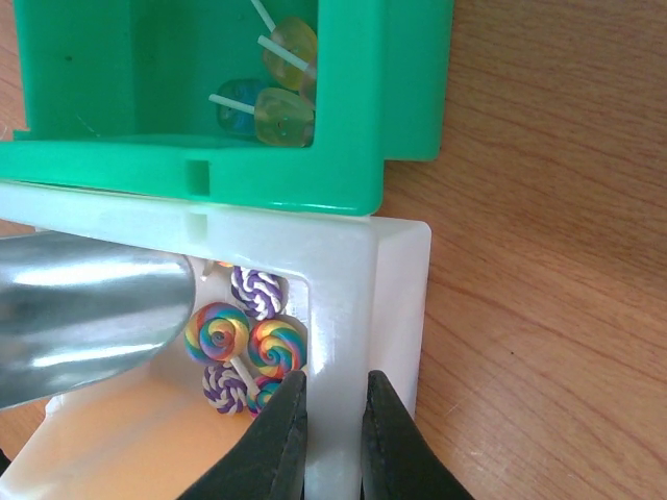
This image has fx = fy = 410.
Pixel (133, 72) and pixel (477, 71): which of them is farther from the lens?
pixel (133, 72)

How much farther into the scene does pixel (174, 279) lie than pixel (403, 279), in cm? No need to be exact.
6

Distance of pixel (433, 332) from the lens, in cm? No need to be exact.
14

What's the distance from my viewpoint to pixel (214, 339), in cm? No need to be exact.
17

